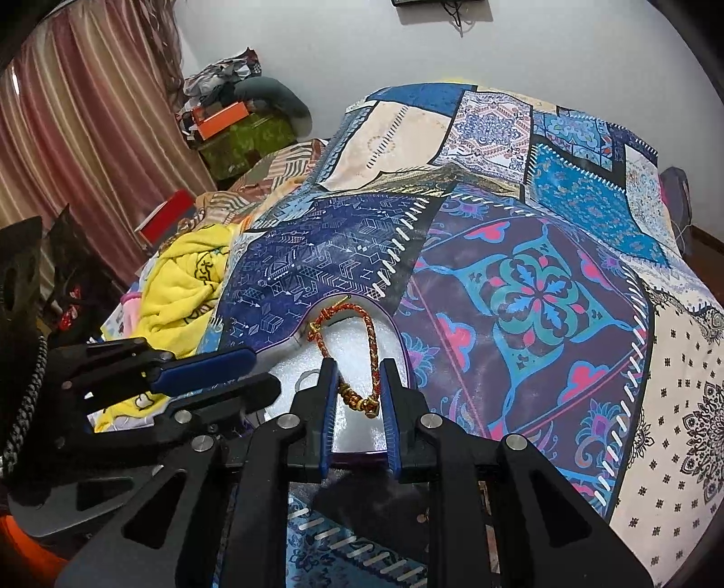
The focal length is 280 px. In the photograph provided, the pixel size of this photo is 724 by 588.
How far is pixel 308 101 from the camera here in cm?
133.2

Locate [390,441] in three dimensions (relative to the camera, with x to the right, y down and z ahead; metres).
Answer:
(0.011, 0.043, 0.076)

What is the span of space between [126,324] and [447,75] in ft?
5.023

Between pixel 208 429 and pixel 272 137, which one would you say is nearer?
pixel 208 429

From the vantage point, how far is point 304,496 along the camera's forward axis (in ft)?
0.409

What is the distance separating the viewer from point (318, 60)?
3.555ft

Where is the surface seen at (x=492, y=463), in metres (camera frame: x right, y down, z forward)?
(0.039, 0.046, 0.061)

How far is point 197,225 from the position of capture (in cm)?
78.2

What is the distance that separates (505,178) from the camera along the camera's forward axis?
0.367m

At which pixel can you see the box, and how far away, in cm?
(351, 343), 15.8 cm

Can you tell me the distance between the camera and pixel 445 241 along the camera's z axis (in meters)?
0.202

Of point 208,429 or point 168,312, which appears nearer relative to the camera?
point 208,429

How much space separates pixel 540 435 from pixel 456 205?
0.621 ft

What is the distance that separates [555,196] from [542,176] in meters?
0.070

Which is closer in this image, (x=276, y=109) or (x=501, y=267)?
(x=501, y=267)

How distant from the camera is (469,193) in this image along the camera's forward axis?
239 mm

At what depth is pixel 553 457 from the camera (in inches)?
4.36

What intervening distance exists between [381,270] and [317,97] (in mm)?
1589
